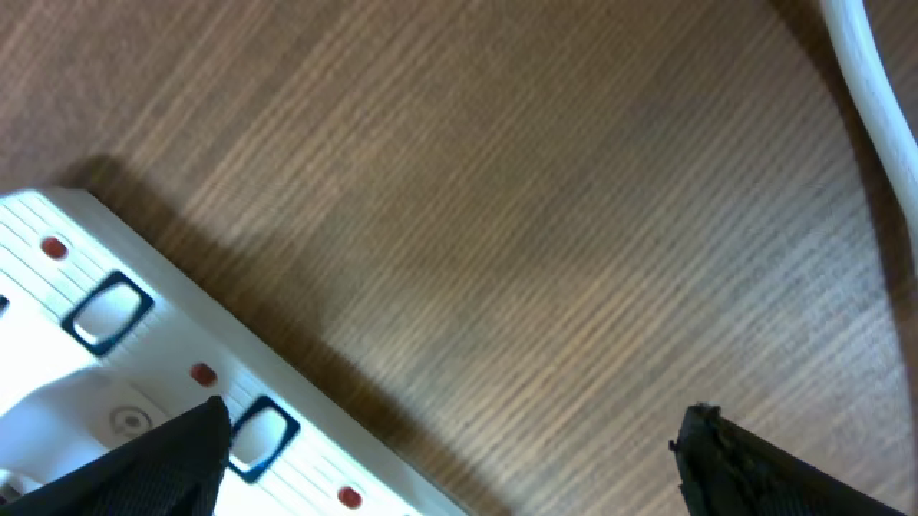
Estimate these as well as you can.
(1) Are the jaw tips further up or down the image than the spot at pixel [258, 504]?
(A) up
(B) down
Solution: A
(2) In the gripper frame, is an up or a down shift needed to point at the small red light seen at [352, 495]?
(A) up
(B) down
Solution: B
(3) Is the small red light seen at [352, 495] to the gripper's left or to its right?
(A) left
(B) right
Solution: A
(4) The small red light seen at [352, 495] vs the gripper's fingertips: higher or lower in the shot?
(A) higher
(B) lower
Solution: B
